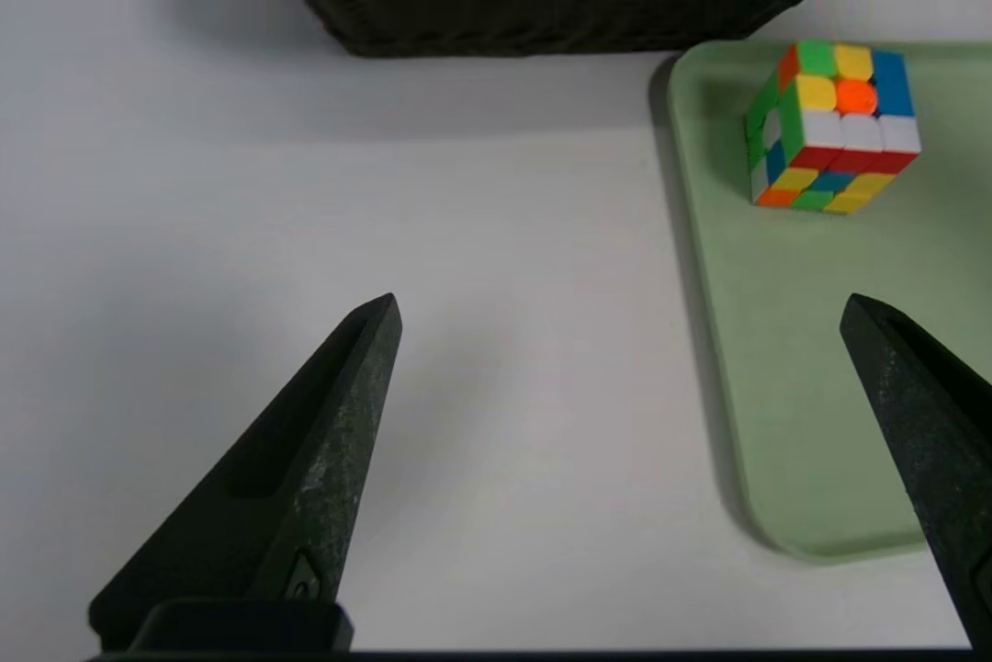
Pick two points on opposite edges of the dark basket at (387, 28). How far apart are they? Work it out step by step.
Actual size ≈ 22.0 cm
Edges: (326, 28), (757, 28)
Apparent size = 757 - 326 = 431 px
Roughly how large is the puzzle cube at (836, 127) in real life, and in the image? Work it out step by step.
Actual size ≈ 8.2 cm
Edges: (745, 119), (919, 135)
Apparent size = √((919 - 745)² + (135 - 119)²) = 175 px
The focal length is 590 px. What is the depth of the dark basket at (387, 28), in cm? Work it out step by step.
Depth = focal length × actual size / apparent size = 590 × 22.0 / 431 = 30.1 cm
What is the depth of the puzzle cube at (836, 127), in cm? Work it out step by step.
Depth = focal length × actual size / apparent size = 590 × 8.2 / 175 = 27.6 cm
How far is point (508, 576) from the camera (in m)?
0.244
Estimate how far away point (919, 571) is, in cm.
26.5
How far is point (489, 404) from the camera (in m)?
0.263
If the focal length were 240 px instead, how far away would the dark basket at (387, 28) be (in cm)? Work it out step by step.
Depth = focal length × actual size / apparent size = 240 × 22.0 / 431 = 12.3 cm
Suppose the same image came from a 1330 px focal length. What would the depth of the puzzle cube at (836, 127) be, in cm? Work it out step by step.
Depth = focal length × actual size / apparent size = 1330 × 8.2 / 175 = 62.3 cm
